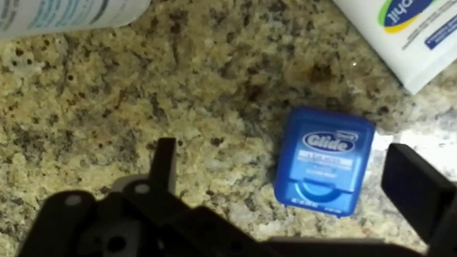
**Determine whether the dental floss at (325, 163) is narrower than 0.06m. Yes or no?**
yes

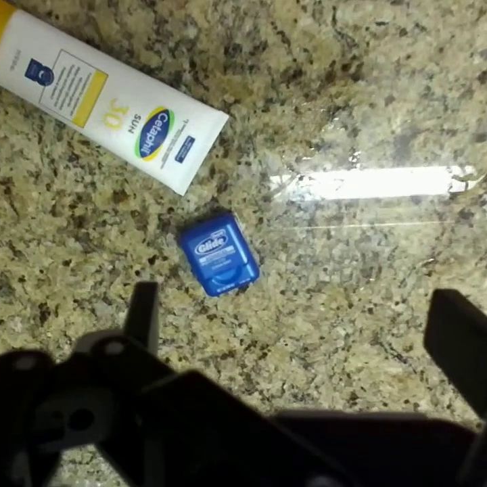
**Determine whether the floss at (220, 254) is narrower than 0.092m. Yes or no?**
yes

